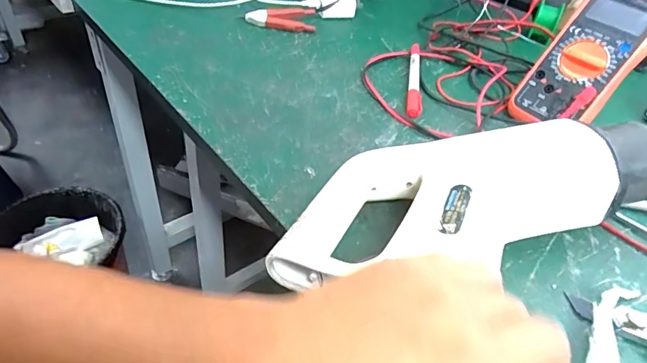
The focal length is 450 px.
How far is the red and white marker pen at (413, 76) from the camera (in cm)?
50.9
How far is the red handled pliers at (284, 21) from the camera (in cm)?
59.1
